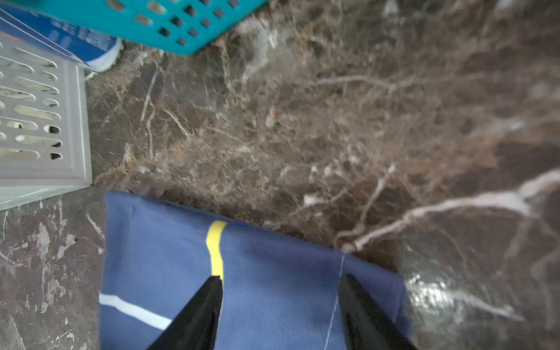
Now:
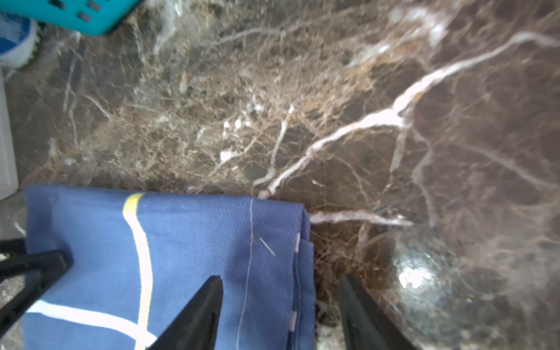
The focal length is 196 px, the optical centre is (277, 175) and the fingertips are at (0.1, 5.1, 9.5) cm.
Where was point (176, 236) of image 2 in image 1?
[254, 273]
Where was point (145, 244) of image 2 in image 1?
[220, 272]
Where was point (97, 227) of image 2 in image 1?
[173, 244]
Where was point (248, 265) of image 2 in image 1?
[330, 318]
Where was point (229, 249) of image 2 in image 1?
[313, 299]
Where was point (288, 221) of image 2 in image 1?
[387, 292]
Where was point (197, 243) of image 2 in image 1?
[275, 285]
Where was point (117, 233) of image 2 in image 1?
[194, 255]
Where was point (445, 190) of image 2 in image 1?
out of view
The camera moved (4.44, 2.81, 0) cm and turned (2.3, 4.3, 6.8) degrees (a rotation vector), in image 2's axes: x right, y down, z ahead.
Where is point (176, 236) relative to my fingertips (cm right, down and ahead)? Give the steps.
Match in image 1: (254, 273)
Lens distortion: small
Without the rotation = (254, 273) rotated by (-2.3, -4.3, -6.8) degrees = (251, 287)
Disparity in x = 251 − 176 = 75 px
Pixels from centre = 251 − 277 = -26 px
Depth = (focal length × move right − pixels from centre × move ahead) / disparity = (196 × 4.44 − (-26) × 0) / 75 = (870.24 − 0) / 75 = 870.24 / 75 = 11.6 cm
Right of the camera ≈ -6.0 cm
Down from the camera ≈ 3.4 cm
Offset = (right, down, depth) − fingertips = (-6.0, 3.4, 11.6) − (0.1, 5.1, 9.5) = (-6.1, -1.7, 2.1) cm
Would the fingertips close on that exact spot? no
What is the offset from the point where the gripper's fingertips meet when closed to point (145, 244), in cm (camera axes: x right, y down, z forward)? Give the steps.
Match in image 1: (220, 272)
Lens distortion: small
Without the rotation = (220, 272) rotated by (-2.3, -4.3, -6.8) degrees = (215, 292)
Disparity in x = 215 − 145 = 70 px
Pixels from centre = 215 − 277 = -62 px
Depth = (focal length × move right − pixels from centre × move ahead) / disparity = (196 × 4.44 − (-62) × 0) / 70 = (870.24 − 0) / 70 = 870.24 / 70 = 12.4 cm
Right of the camera ≈ -8.4 cm
Down from the camera ≈ 4.1 cm
Offset = (right, down, depth) − fingertips = (-8.4, 4.1, 12.4) − (0.1, 5.1, 9.5) = (-8.5, -1.0, 2.9) cm
Would the fingertips close on that exact spot? no
